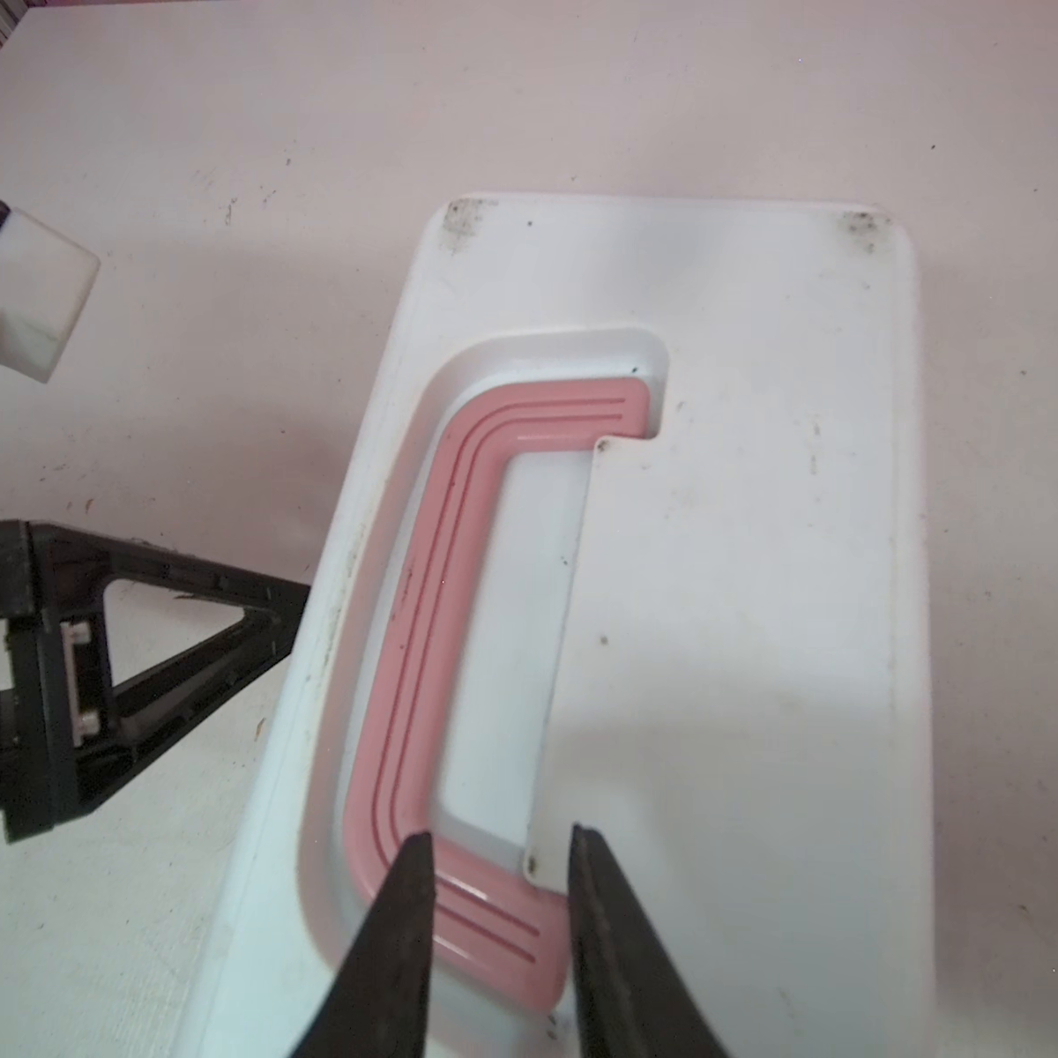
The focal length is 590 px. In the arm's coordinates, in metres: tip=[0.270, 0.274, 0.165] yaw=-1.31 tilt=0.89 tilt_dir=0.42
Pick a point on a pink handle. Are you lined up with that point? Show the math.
Pink handle: pixel (412, 640)
Going straight down, the gripper lands at: (516, 846)
Offset right in the picture ≈ -0.026 m
Offset up in the picture ≈ 0.044 m
Picture right, in the arm's axes = (cos(yaw), sin(yaw)) = (cos(-1.31), sin(-1.31)) = (0.258, -0.966)
Picture up, in the arm's axes = (-sin(yaw), cos(yaw)) = (0.966, 0.258)
Move = offset right * picture right + offset up * picture up = -0.026 * (0.258, -0.966) + 0.044 * (0.966, 0.258) = (0.036, 0.036) m
Target = tip + move = (0.270, 0.274) + (0.036, 0.036) = (0.306, 0.310) m
Distance to move = sqrt(0.036^2 + 0.036^2) = 0.051 m
Lined up (within 0.02 m)? 0.051 >= 0.02, so no
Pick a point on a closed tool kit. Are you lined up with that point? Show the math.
Closed tool kit: pixel (731, 597)
Going straight down, the gripper lands at: (516, 846)
Offset right in the picture ≈ 0.050 m
Offset up in the picture ≈ 0.047 m
Picture right, in the arm's axes = (cos(yaw), sin(yaw)) = (cos(-1.31), sin(-1.31)) = (0.258, -0.966)
Picture up, in the arm's axes = (-sin(yaw), cos(yaw)) = (0.966, 0.258)
Move = offset right * picture right + offset up * picture up = 0.050 * (0.258, -0.966) + 0.047 * (0.966, 0.258) = (0.058, -0.036) m
Target = tip + move = (0.270, 0.274) + (0.058, -0.036) = (0.328, 0.238) m
Distance to move = sqrt(0.058^2 + (-0.036)^2) = 0.068 m
Lined up (within 0.02 m)? 0.068 >= 0.02, so no
